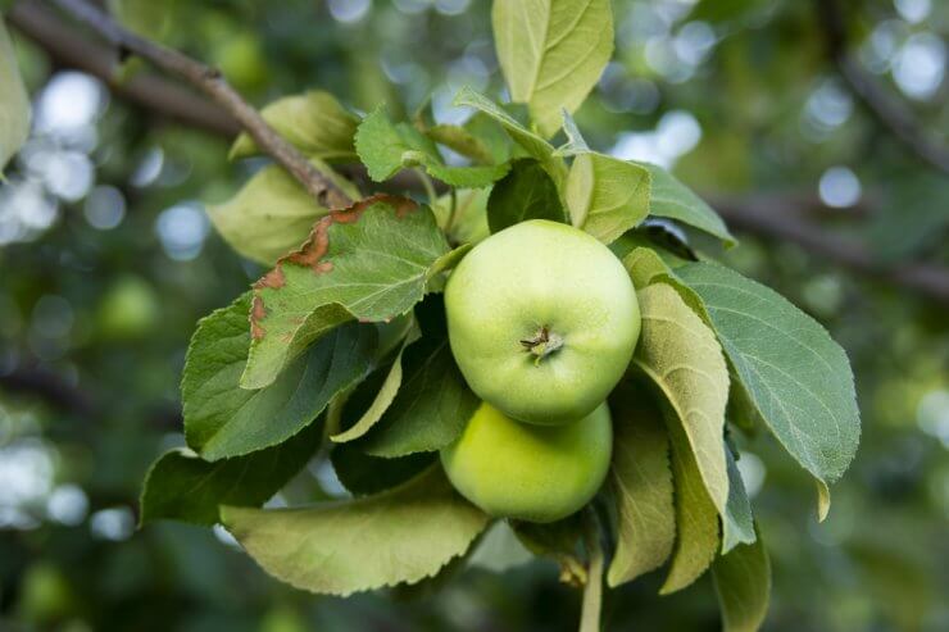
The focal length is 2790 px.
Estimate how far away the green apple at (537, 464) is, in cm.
87.8
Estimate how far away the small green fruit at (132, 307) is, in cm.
271.1
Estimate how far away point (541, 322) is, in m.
0.84
